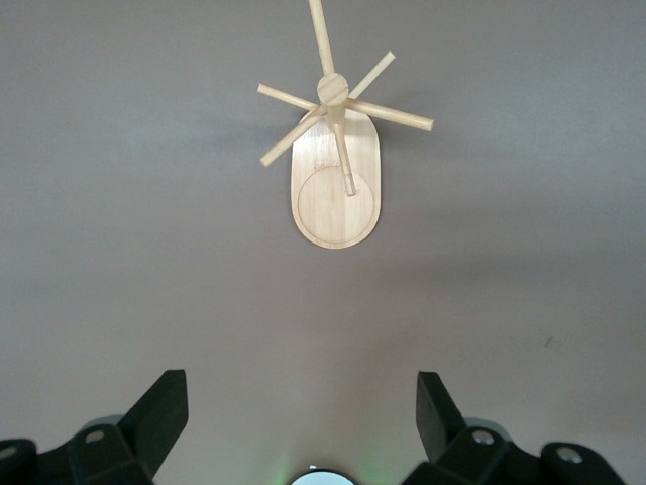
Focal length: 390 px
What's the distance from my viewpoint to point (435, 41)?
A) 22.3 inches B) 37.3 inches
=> A)
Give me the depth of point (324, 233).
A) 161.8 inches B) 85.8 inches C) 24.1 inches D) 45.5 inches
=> C)
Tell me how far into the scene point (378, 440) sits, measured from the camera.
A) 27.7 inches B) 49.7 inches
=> A)
